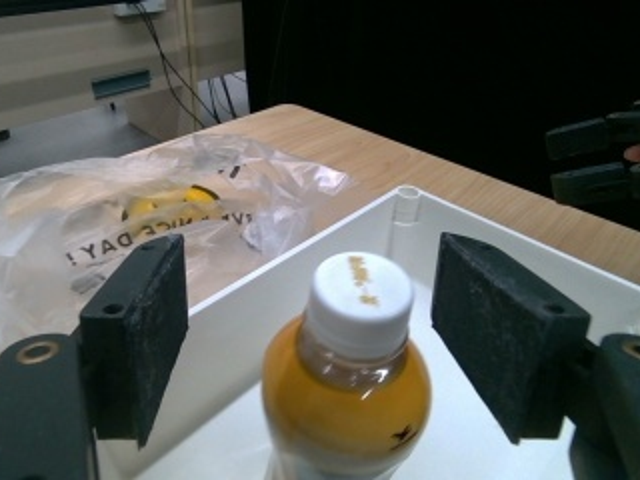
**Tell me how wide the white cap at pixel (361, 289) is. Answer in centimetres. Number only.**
2.7

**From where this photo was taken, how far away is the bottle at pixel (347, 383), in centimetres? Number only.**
12.7

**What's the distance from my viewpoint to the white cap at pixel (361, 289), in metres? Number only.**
0.122

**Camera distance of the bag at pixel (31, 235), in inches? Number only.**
11.3

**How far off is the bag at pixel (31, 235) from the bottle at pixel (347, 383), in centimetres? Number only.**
24.5

